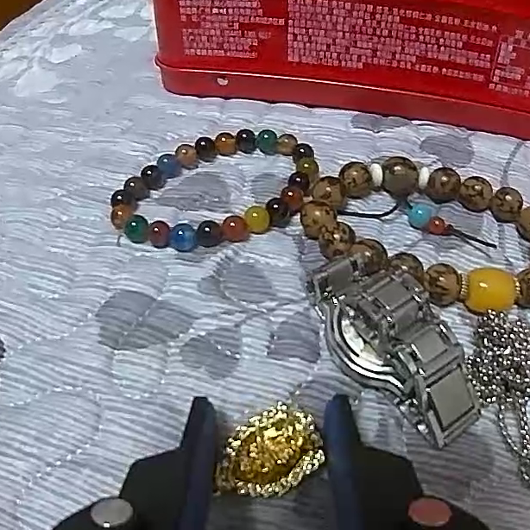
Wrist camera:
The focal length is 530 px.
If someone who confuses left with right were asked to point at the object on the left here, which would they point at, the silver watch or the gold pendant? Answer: The silver watch
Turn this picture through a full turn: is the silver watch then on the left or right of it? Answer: Right
